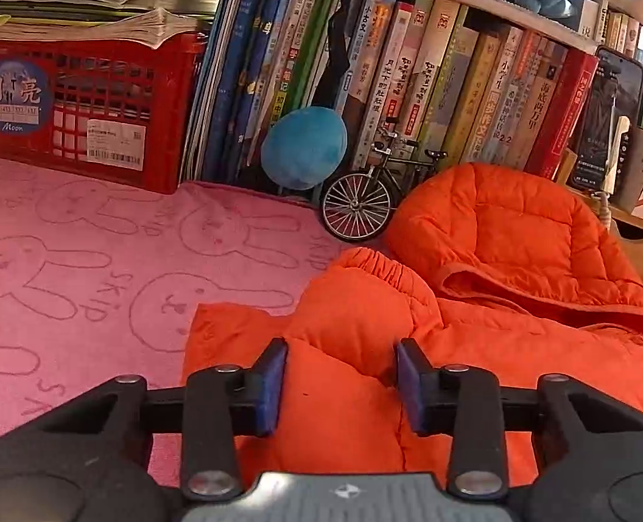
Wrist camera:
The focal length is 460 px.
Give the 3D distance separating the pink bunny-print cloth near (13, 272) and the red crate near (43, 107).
Around 0.184 m.
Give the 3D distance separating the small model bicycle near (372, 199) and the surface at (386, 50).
Around 0.135 m.
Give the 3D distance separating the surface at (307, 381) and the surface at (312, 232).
Around 0.263 m.
